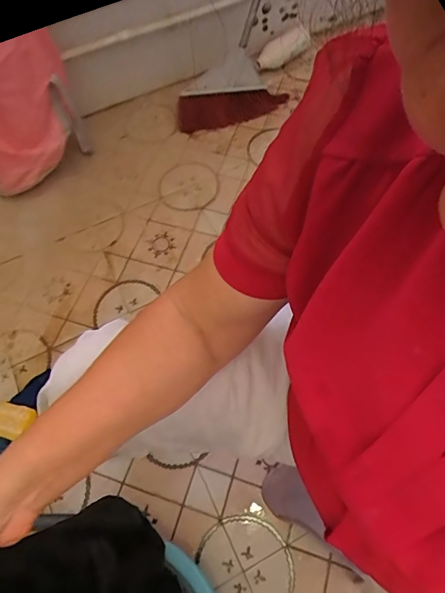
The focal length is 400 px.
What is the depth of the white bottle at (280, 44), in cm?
140.1
